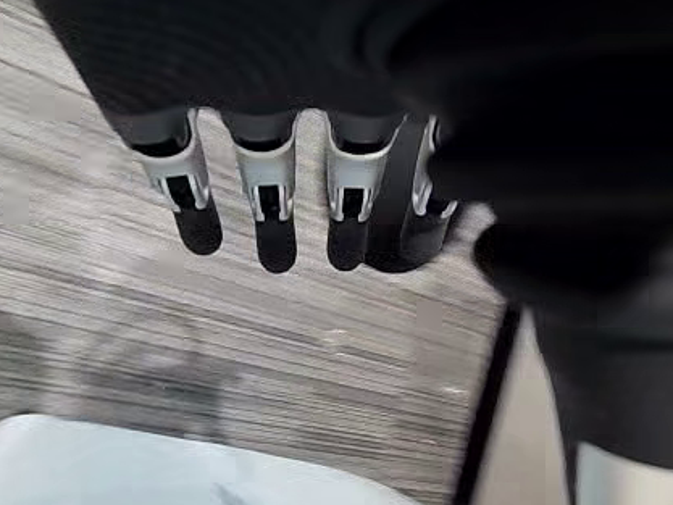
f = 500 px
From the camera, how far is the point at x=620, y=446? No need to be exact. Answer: About 7 cm.
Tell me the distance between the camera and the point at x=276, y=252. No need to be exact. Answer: It's about 19 cm away.
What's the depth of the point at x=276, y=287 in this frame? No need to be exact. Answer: It's about 72 cm away.
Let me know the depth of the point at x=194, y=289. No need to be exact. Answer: 66 cm or so.
